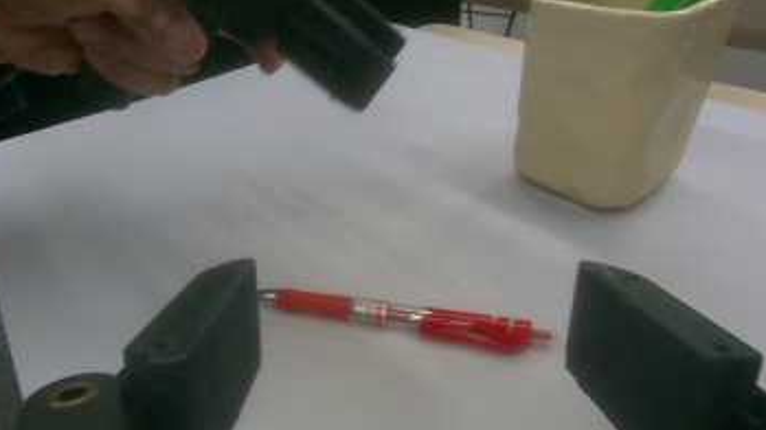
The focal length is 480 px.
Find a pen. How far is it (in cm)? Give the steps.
Pixel: (499, 334)
Edges: (269, 304), (541, 339)
Apparent span = sqrt((541 - 269)^2 + (339 - 304)^2) = 274 px
Actual span ≈ 13.2 cm
Distance from the camera = focal length * actual span / apparent span = 480 * 13.2 / 274 = 23.1 cm
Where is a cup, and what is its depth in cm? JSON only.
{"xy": [622, 62], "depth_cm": 22.7}
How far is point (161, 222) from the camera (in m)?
0.317
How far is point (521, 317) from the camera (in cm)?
23.0
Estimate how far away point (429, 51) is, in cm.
53.0
